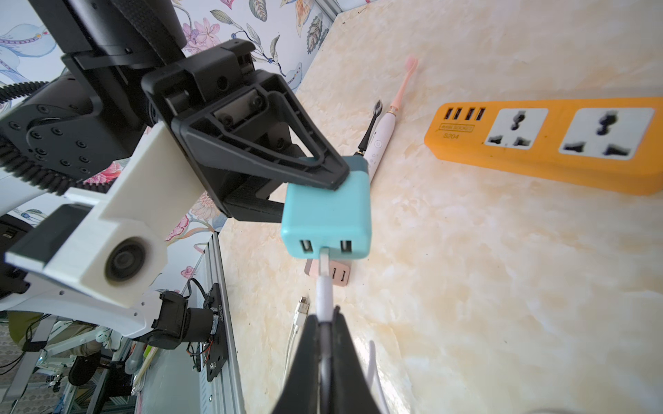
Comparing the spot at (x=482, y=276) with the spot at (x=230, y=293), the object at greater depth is the spot at (x=230, y=293).
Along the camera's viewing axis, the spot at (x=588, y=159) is 15.3 cm out.
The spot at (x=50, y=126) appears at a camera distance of 15.7 cm.
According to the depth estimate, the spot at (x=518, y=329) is 17.2 cm from the camera.
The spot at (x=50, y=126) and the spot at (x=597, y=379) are 38.1 cm apart.
